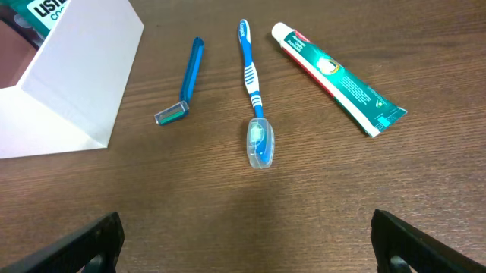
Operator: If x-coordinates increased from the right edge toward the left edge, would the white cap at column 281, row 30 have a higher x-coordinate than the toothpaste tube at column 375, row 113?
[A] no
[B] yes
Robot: [B]
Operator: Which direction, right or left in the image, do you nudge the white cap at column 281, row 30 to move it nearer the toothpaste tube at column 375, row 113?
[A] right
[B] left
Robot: [A]
